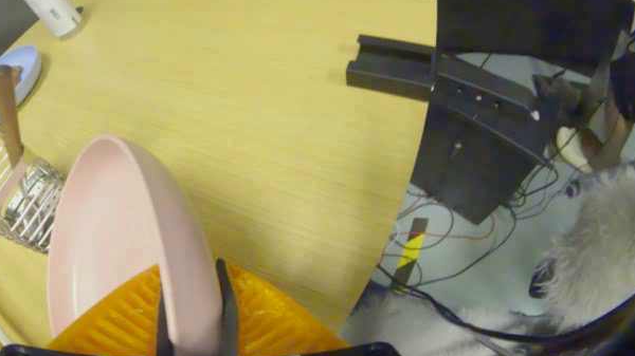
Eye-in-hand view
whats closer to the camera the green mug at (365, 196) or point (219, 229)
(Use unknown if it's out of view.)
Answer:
unknown
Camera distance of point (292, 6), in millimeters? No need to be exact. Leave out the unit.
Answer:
392
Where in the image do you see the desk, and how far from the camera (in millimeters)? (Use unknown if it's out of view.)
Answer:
(247, 90), 325 mm
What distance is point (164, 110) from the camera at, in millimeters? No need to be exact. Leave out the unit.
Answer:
323
